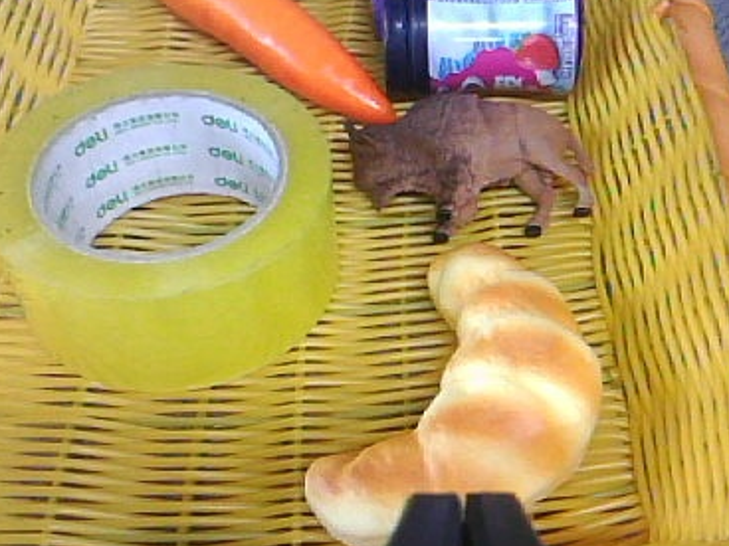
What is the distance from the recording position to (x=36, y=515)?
0.980ft

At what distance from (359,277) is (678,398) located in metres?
0.12

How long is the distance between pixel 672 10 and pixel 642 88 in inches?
1.15

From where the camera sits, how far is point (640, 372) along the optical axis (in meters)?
0.31

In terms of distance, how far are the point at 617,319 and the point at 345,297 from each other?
96 mm

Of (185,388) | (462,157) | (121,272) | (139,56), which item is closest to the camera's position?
(121,272)

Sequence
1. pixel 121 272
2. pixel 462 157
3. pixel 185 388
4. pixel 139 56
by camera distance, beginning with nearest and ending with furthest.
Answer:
pixel 121 272 < pixel 185 388 < pixel 462 157 < pixel 139 56

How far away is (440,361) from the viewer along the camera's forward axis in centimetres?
33.0

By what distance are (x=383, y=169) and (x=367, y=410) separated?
0.10 meters

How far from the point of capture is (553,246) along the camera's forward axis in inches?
14.10

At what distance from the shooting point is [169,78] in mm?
359

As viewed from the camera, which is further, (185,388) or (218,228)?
(218,228)

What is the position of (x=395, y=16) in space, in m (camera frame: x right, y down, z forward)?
(0.013, -0.101, 0.393)

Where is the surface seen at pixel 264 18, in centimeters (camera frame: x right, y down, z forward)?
(-4.0, -10.2, 40.8)

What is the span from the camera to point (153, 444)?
315mm

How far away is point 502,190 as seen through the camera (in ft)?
1.24

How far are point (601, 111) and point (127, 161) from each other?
0.18m

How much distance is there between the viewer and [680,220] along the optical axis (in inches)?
12.53

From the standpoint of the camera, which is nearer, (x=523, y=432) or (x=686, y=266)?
(x=523, y=432)

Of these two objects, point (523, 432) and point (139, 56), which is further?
point (139, 56)

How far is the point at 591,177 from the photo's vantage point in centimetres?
37.3

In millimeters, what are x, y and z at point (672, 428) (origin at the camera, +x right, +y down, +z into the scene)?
(93, 47, 285)

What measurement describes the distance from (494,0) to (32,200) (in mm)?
186
